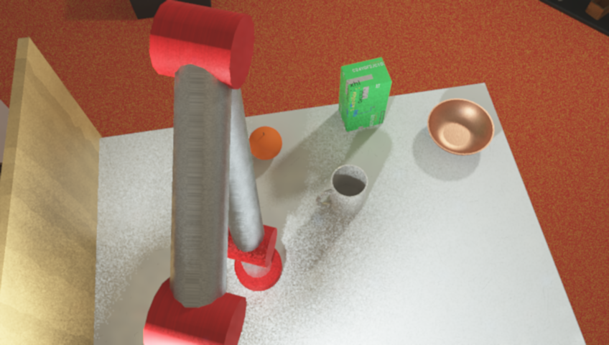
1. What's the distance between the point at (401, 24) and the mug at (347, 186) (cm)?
Approx. 149 centimetres.
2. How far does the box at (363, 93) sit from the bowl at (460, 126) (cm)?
Approx. 28 centimetres.
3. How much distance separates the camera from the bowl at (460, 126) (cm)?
Approx. 123 centimetres.
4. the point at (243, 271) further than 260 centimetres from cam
Nope.
